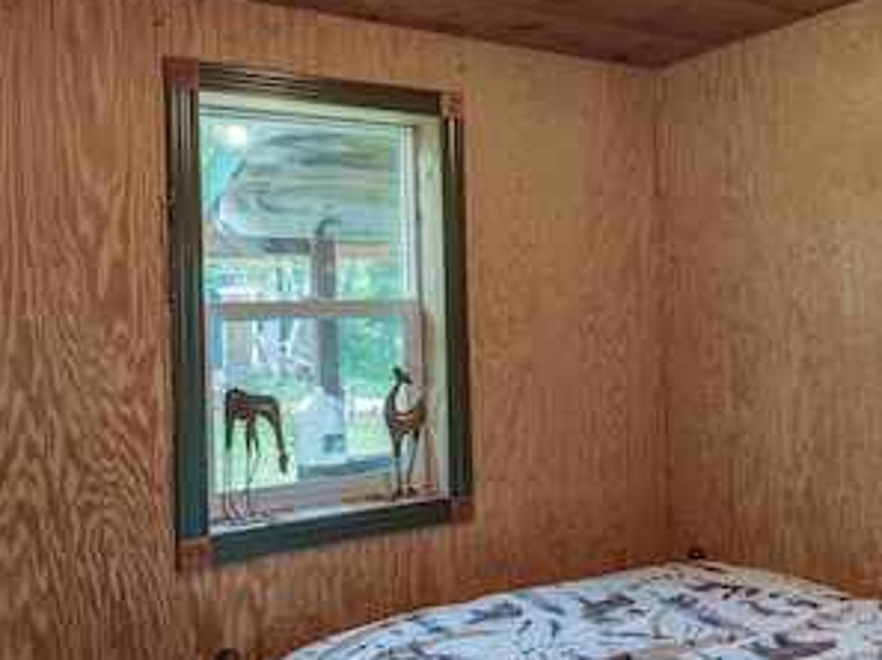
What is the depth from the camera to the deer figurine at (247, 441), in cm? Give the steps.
Edges: (239, 387), (239, 519)
True size across the line of sight ≈ 37.8 cm
Size in the image = 519 - 387 = 132 px
Focal length ≈ 1000 px
Depth = focal length * true size / size in the image = 1000 * 37.8 / 132 = 286.4 cm
